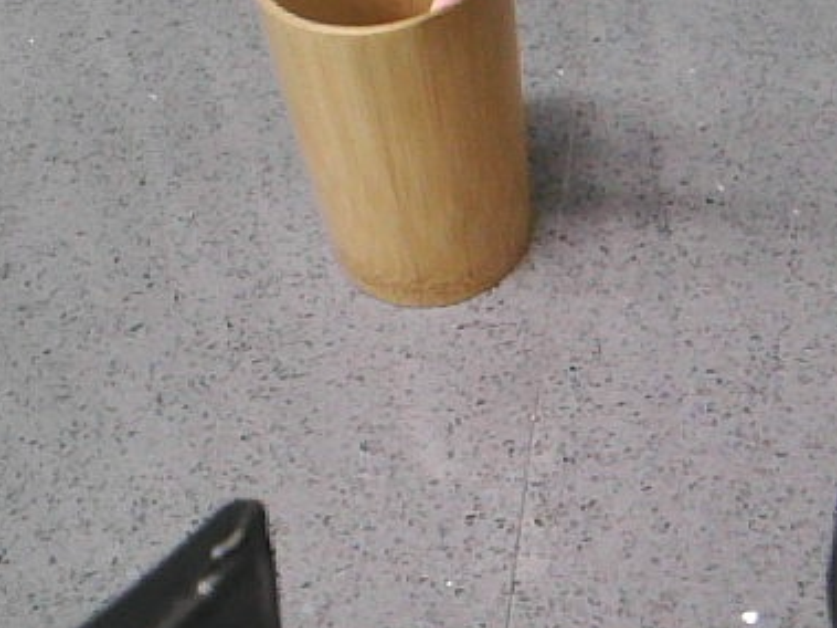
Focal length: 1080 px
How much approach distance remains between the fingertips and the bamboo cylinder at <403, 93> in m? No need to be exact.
0.22
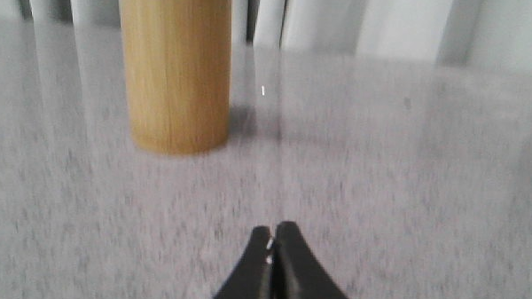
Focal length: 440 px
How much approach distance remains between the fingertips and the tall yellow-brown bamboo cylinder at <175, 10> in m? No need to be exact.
0.20
